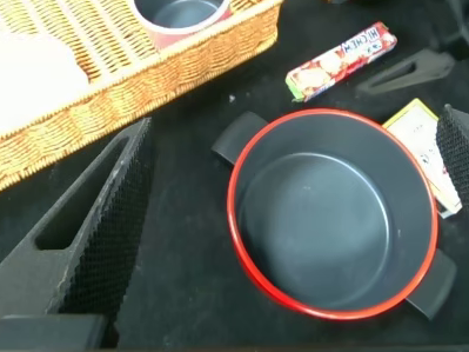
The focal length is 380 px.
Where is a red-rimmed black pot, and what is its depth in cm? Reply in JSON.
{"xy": [333, 214], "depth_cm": 32.1}
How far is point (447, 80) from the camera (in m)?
0.400
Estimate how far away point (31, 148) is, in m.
0.287
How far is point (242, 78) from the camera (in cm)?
37.2
